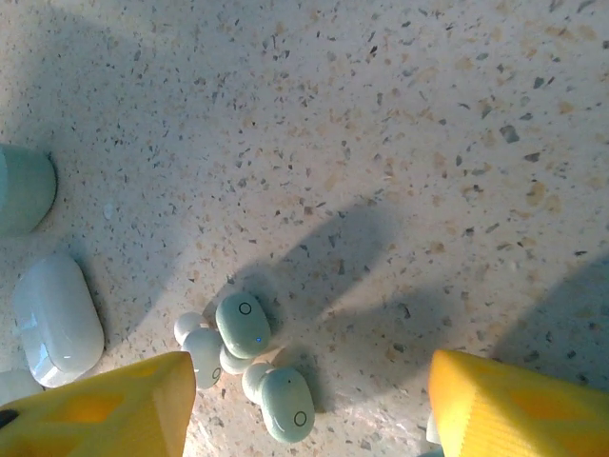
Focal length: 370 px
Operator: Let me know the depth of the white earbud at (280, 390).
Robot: The white earbud at (280, 390) has a depth from the camera of 0.110 m.
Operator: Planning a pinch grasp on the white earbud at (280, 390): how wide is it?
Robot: Width-wise, the white earbud at (280, 390) comes in at 0.016 m.
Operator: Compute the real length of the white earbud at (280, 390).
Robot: The longest measurement of the white earbud at (280, 390) is around 0.026 m.
